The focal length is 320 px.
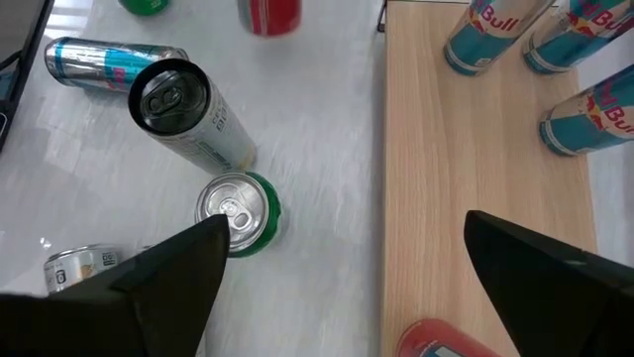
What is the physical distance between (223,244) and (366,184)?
267mm

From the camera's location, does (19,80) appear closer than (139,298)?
No

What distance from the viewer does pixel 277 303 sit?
328 mm

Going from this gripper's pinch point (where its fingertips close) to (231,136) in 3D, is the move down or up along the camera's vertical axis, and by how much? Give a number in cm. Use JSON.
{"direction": "up", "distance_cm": 5.2}

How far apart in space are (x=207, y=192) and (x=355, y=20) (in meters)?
0.294

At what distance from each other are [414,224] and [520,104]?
0.169 metres

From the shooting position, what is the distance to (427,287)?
0.290m

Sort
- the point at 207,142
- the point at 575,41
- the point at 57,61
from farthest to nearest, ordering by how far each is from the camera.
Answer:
1. the point at 57,61
2. the point at 575,41
3. the point at 207,142

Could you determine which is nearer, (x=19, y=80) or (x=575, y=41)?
(x=575, y=41)

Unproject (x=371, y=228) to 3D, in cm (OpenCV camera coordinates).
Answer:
(5.9, 5.4, 34.3)

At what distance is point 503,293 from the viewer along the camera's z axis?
8.6cm

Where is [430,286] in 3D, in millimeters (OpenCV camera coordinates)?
(104, 99, 290)

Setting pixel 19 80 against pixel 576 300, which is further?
pixel 19 80

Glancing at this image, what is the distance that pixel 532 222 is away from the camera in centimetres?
30.1

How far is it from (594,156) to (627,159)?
0.035m

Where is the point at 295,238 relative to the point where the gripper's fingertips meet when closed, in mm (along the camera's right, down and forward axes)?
(-34, 46, 233)

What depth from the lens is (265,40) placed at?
39.0 centimetres

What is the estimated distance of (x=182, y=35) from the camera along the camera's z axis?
0.392 metres

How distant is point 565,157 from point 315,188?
9.98 inches

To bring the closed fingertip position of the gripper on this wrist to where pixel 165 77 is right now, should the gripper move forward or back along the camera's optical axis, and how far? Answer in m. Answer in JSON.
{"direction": "forward", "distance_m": 0.101}

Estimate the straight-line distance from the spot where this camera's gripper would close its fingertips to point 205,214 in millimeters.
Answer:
144

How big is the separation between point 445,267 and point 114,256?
0.319 metres

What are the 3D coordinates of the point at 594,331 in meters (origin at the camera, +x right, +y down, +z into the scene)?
(0.053, 0.029, 0.060)

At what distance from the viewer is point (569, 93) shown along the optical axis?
0.323m

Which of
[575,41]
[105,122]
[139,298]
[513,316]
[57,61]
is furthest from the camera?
[105,122]

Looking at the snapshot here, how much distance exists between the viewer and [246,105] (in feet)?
1.221

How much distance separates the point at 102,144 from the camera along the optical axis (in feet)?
1.196
